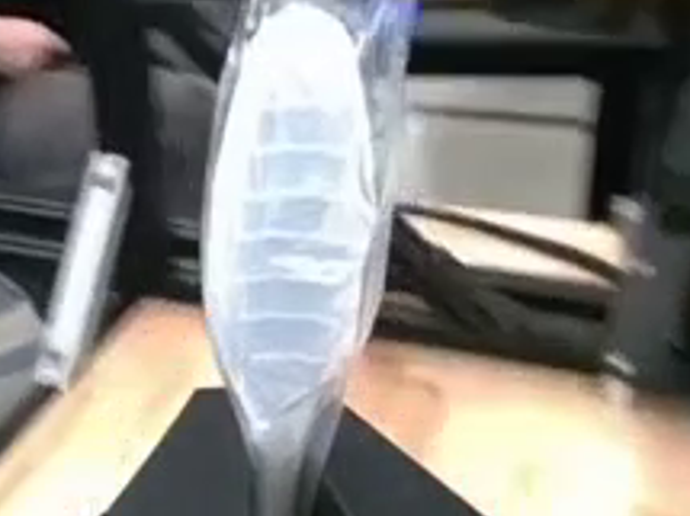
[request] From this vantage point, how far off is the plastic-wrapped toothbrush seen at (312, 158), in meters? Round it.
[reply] 0.09 meters
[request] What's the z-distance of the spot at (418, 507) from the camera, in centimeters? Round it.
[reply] 8 centimeters
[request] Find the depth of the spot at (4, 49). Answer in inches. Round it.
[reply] 52 inches
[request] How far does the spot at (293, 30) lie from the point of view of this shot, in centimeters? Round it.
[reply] 10 centimeters
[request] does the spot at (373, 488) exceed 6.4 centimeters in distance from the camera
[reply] Yep
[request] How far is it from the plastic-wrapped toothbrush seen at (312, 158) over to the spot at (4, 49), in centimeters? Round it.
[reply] 133 centimeters
